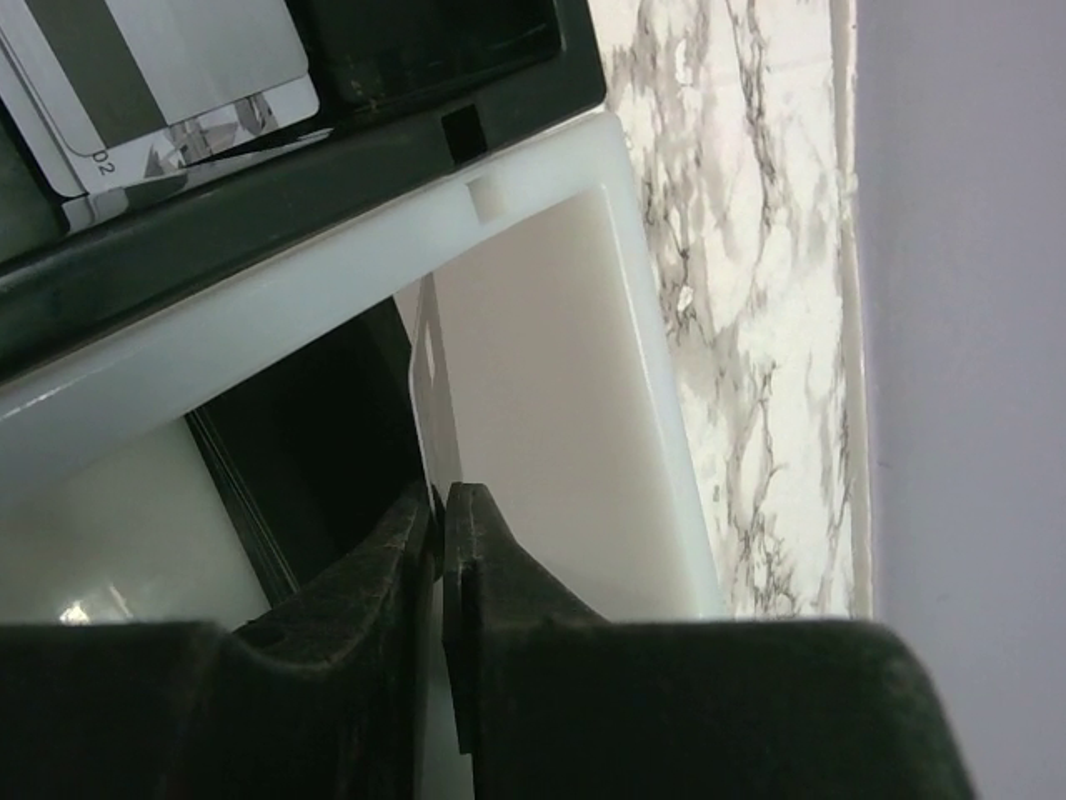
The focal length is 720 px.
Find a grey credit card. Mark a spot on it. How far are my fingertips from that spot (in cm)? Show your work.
Where the fingertips would meet: pixel (445, 494), depth ≈ 14.9 cm
Grey credit card: pixel (132, 65), depth ≈ 13.3 cm
Ahead = object depth − fingertip depth = 13.3 − 14.9 = -1.6 cm
Right of the fingertips ≈ -5.8 cm
Down from the fingertips ≈ -8.1 cm
Total distance = √(ahead² + right² + down²) = √((-1.6)² + (-5.8)² + (-8.1)²) = 10.1 cm
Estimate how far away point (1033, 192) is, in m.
0.339
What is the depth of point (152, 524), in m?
0.154
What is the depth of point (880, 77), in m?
0.366
